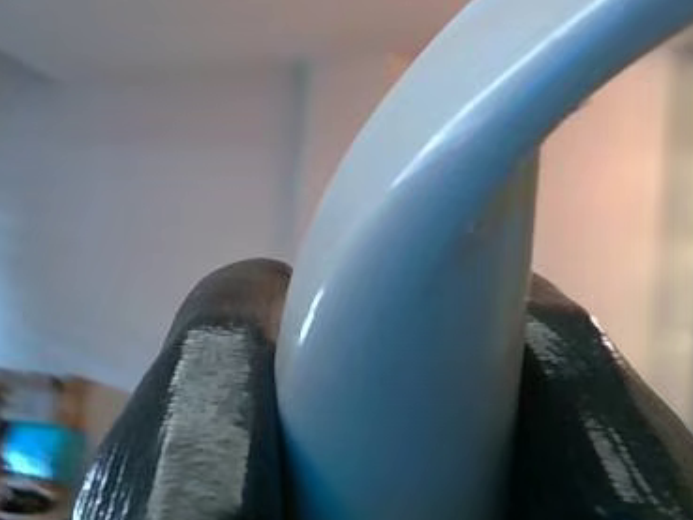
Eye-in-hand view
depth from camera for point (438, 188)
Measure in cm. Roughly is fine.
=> 6 centimetres
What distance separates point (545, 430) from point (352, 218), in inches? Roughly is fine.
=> 1 inch
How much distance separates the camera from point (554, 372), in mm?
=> 66 millimetres
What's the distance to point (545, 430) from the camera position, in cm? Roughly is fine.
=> 6 centimetres
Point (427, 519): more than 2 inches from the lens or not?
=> yes
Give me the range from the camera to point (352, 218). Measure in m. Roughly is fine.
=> 0.06 metres
